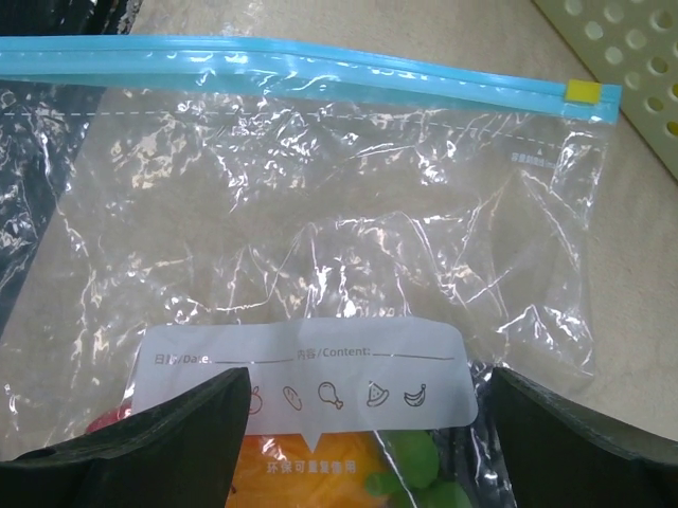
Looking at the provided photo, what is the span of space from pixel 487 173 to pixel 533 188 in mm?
25

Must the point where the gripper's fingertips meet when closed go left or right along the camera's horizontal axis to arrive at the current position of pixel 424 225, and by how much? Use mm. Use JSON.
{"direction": "right", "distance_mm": 31}

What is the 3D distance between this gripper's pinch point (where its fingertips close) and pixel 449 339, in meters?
0.041

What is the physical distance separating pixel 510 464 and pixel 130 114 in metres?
0.206

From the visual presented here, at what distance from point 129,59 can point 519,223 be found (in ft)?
0.587

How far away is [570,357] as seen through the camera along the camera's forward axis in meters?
0.218

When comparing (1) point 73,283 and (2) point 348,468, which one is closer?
(2) point 348,468

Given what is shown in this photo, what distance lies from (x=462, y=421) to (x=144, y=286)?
0.482 ft

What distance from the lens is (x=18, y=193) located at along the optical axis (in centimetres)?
20.9

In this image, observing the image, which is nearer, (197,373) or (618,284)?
(197,373)

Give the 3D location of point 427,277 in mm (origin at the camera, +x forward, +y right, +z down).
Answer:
(217, 42, 11)

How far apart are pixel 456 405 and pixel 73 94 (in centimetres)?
20.8

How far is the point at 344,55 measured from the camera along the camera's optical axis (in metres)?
0.174

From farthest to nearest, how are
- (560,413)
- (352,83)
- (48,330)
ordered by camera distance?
1. (48,330)
2. (352,83)
3. (560,413)

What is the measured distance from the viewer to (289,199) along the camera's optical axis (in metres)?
0.216

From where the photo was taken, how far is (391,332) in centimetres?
16.2

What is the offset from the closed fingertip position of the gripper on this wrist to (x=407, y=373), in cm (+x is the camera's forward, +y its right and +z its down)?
(1.3, 1.4, 0.4)

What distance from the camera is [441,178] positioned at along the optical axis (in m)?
0.219

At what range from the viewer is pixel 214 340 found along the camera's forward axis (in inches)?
6.81

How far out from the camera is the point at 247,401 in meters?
0.142

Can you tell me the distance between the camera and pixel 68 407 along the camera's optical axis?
0.207 m

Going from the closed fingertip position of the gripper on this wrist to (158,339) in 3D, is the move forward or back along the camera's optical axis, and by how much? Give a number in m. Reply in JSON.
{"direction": "forward", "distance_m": 0.026}

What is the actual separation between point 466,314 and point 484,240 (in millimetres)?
37

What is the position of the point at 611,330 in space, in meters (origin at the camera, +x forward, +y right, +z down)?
(0.220, 0.138, 0.039)

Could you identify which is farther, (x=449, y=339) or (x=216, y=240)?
(x=216, y=240)

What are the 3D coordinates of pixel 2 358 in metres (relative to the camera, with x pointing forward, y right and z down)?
(0.207, -0.144, 0.045)

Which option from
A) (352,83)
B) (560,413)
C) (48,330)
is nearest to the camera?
(560,413)
